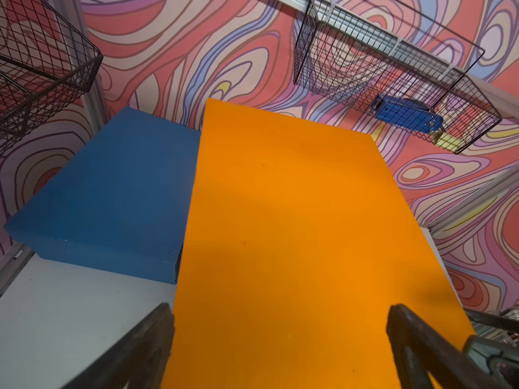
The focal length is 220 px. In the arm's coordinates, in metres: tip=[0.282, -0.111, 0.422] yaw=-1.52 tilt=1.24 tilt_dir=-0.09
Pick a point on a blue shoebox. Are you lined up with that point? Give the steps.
Blue shoebox: pixel (110, 196)
Going straight down, the gripper lands at: (238, 346)
Gap right in the picture ≈ -0.215 m
Gap up in the picture ≈ 0.238 m
Picture right, in the arm's axes = (cos(yaw), sin(yaw)) = (cos(-1.52), sin(-1.52)) = (0.051, -0.999)
Picture up, in the arm's axes = (-sin(yaw), cos(yaw)) = (0.999, 0.051)
Move = gap right * picture right + gap up * picture up = -0.215 * (0.051, -0.999) + 0.238 * (0.999, 0.051) = (0.227, 0.227) m
New position = tip + move = (0.282, -0.111) + (0.227, 0.227) = (0.509, 0.116) m
Length of the move = sqrt(0.227^2 + 0.227^2) = 0.321 m
Lined up (within 0.02 m)? 0.321 >= 0.02, so no
